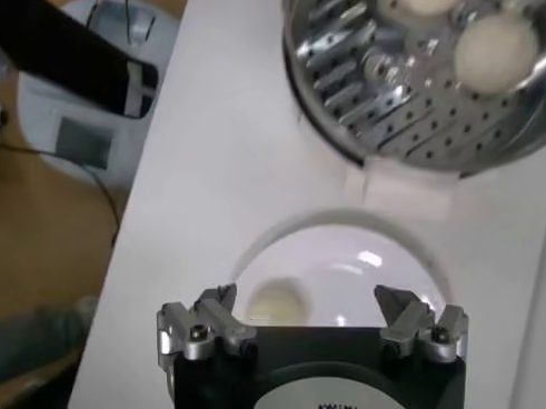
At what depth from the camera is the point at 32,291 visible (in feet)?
4.22

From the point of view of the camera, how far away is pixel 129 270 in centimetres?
52.7

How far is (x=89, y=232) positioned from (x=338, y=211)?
1.05 m

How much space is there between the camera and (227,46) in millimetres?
557

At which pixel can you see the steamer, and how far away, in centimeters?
[419, 139], 37.8 centimeters

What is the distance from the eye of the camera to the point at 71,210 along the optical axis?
129.6 centimetres

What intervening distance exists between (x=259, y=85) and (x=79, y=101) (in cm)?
79.0

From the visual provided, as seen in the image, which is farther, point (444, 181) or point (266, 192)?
point (266, 192)

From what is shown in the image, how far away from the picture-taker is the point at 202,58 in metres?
0.56

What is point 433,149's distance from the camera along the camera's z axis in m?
0.38

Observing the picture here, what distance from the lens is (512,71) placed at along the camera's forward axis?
0.34 meters

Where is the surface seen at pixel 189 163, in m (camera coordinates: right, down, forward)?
(-0.120, -0.059, 0.541)

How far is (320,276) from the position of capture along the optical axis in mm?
508

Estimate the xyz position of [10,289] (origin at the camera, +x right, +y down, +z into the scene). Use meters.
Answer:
(-0.898, 0.292, 1.292)

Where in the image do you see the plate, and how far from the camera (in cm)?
[375,261], 49.9 cm

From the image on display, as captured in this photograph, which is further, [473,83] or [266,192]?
[266,192]

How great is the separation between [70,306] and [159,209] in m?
0.89

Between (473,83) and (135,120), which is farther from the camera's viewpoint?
(135,120)

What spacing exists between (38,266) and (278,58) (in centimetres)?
118.1

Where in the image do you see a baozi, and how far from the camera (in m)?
[496,53], 0.337 m
